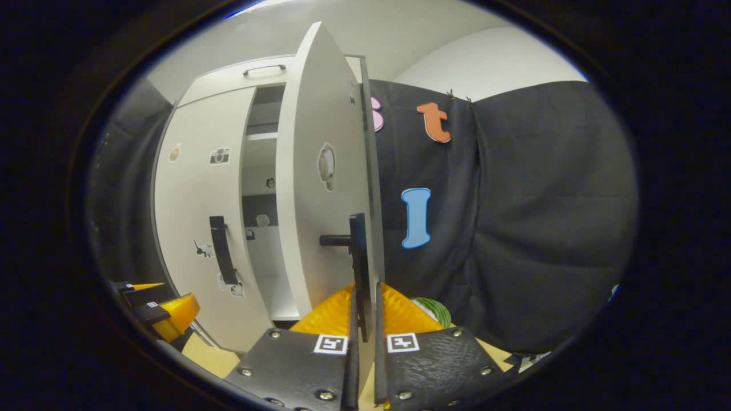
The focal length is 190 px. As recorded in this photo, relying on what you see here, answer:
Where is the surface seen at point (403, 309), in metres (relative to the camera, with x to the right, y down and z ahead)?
(0.023, 0.071, 0.098)

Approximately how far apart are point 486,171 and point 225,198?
1110 millimetres

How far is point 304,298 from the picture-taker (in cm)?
10.7

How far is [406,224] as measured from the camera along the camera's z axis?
773 mm

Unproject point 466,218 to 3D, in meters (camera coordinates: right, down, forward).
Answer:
(0.525, 0.050, 0.864)

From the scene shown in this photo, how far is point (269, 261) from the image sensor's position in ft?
1.90

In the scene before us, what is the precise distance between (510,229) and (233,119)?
113.3 cm

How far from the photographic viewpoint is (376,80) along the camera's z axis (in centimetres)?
68.8

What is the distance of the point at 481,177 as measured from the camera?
34.17 inches

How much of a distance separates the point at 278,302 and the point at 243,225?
27.3 cm

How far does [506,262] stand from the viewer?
27.67 inches

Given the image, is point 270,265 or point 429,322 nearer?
point 429,322

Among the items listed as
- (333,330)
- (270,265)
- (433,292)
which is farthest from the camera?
(433,292)

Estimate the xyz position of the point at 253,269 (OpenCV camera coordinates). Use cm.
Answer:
(-42.8, 25.6, 55.8)

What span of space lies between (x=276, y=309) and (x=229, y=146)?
0.44 m

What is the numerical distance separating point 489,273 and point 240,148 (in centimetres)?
116.5

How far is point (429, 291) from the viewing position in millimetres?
855

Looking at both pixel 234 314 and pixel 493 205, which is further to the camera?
pixel 493 205

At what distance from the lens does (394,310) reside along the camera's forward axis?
3.83 inches

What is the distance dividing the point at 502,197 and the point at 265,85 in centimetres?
109.0

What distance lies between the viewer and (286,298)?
42.1cm

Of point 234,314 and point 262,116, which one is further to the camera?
point 262,116

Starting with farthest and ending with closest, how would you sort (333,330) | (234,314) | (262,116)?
1. (262,116)
2. (234,314)
3. (333,330)
